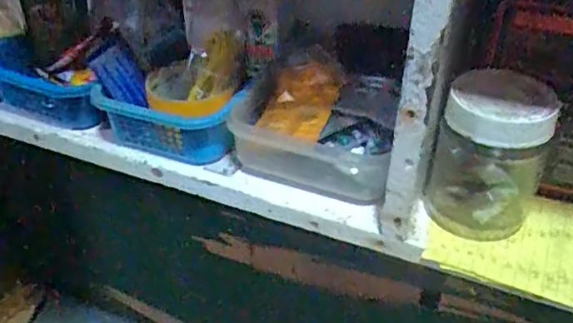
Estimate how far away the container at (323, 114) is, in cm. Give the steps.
Endpoints: (229, 113), (390, 159)
Actual size ≈ 13.9 cm
Size in the image = √((390 − 229)² + (159 − 113)²) = 167 px
Focal length ≈ 570 px
Depth = focal length × actual size ÷ size in the image = 570 × 13.9 ÷ 167 = 47.4 cm
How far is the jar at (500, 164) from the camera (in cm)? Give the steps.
Endpoints: (512, 70), (469, 238)
Actual size ≈ 12.2 cm
Size in the image = √((512 − 469)² + (238 − 70)²) = 173 px
Depth = focal length × actual size ÷ size in the image = 570 × 12.2 ÷ 173 = 40.2 cm
